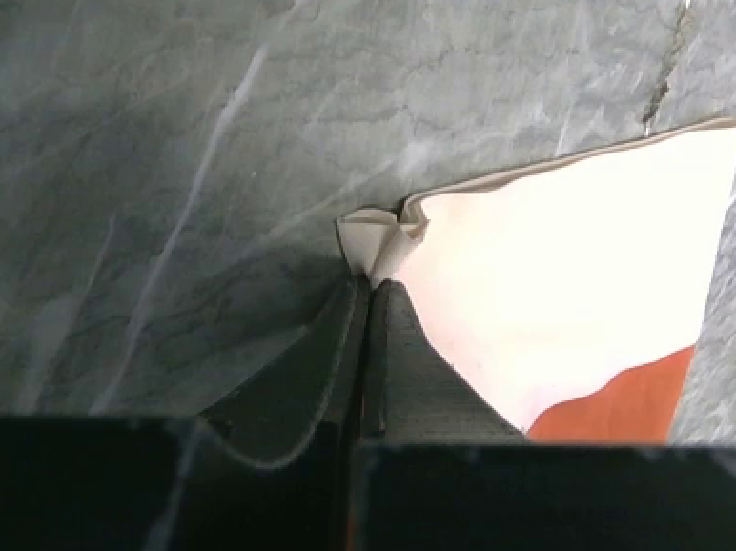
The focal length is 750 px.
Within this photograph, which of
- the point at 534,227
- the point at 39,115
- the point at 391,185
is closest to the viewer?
the point at 39,115

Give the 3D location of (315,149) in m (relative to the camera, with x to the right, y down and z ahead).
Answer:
(-0.009, -0.023, 0.133)

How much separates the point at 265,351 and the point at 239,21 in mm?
63

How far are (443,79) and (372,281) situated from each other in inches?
1.70

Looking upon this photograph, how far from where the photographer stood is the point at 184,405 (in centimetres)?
14.0

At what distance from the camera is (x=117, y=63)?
10.6 cm

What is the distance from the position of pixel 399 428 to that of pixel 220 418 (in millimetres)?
19

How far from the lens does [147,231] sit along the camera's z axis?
0.121 meters

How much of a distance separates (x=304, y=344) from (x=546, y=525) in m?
0.078

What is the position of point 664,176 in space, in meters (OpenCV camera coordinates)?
(0.085, -0.029, 0.209)

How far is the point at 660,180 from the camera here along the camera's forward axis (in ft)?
0.682

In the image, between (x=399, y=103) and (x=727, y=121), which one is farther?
(x=727, y=121)

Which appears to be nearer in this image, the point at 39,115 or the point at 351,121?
the point at 39,115

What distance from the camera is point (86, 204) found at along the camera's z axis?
0.113 metres

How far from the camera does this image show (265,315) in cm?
14.3

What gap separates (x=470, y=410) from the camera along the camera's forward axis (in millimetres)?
84

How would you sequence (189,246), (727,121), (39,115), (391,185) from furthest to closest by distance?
(727,121) → (391,185) → (189,246) → (39,115)

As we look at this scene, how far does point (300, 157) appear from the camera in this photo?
0.132 meters

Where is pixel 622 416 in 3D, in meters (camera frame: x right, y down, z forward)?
(0.087, 0.048, 0.255)

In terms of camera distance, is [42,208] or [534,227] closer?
[42,208]

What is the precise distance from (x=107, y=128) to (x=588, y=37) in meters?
0.110

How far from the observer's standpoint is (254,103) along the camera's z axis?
0.400ft
